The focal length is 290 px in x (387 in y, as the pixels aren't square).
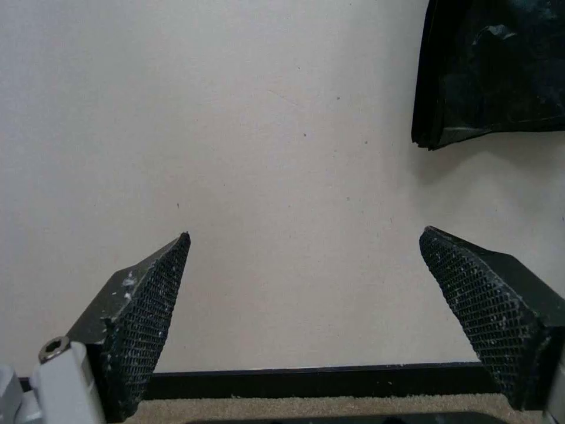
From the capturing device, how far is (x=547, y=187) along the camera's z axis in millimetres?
474

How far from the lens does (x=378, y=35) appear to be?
1.493 ft

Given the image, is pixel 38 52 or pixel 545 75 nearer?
pixel 545 75

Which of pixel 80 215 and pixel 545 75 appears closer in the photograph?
pixel 545 75

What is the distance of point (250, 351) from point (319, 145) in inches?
14.00

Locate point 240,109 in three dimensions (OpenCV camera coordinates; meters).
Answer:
(-0.074, -0.140, 0.505)

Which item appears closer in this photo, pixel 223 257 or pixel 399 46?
pixel 399 46

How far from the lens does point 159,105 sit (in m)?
0.517

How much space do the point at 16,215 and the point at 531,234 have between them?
99.1 centimetres

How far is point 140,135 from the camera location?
1.749 ft

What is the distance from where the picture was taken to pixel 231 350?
618 millimetres

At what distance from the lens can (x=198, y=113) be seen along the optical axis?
0.514 m

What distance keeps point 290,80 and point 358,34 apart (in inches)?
4.79

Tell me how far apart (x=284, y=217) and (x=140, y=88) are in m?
0.314

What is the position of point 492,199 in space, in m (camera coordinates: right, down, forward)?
(0.361, -0.020, 0.489)

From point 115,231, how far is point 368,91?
0.528m

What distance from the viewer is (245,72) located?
0.490 m

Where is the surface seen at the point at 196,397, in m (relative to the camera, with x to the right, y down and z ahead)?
(-0.198, 0.314, 0.655)

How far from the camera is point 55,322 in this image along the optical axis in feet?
2.103

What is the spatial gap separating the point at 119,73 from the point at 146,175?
0.468 ft

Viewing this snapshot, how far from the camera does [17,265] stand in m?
0.618
